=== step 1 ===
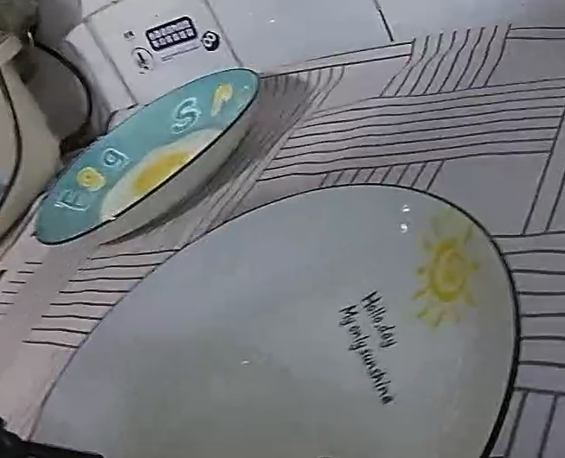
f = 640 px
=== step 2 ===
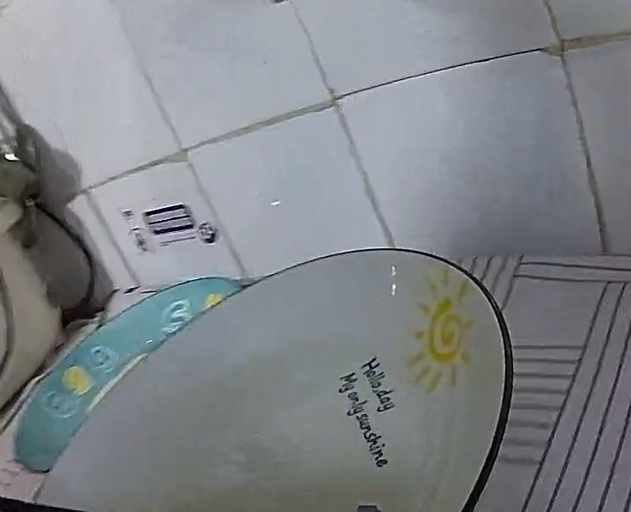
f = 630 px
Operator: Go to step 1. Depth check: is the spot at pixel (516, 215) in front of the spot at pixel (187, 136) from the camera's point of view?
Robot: yes
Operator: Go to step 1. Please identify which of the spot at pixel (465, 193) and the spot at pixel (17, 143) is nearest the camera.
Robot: the spot at pixel (465, 193)
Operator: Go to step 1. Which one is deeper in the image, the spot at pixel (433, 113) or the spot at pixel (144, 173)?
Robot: the spot at pixel (144, 173)
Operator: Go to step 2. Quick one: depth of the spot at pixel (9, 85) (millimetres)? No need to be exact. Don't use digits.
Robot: five hundred forty-nine millimetres
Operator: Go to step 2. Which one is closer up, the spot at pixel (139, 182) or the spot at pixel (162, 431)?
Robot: the spot at pixel (162, 431)
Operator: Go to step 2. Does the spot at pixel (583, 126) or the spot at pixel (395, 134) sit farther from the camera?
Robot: the spot at pixel (395, 134)
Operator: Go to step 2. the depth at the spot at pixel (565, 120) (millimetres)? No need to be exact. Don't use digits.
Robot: three hundred twenty millimetres
